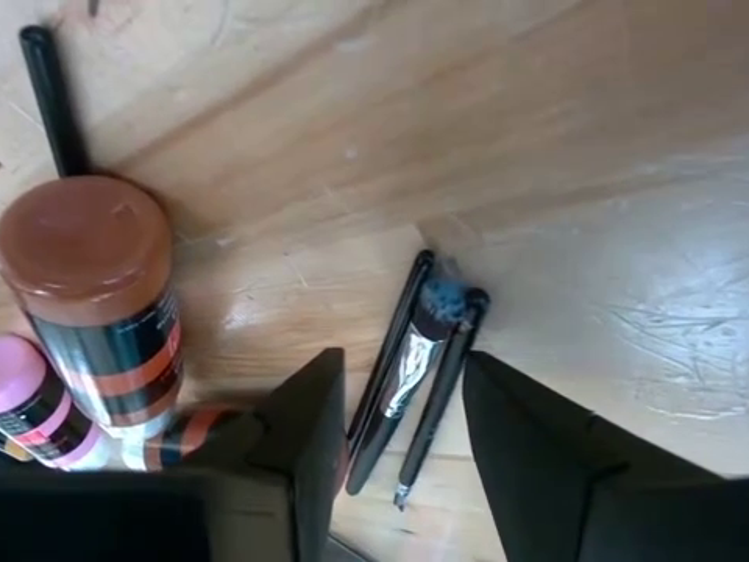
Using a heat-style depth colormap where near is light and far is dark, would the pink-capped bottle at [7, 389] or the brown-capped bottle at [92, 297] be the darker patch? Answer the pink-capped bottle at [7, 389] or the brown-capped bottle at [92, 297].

the pink-capped bottle

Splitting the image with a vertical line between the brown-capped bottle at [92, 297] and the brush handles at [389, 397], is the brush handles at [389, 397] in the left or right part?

right

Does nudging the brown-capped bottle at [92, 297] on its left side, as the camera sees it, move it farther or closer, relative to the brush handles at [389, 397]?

closer

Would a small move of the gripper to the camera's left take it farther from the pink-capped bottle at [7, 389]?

no

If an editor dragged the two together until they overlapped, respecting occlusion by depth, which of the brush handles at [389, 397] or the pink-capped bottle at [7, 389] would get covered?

the pink-capped bottle

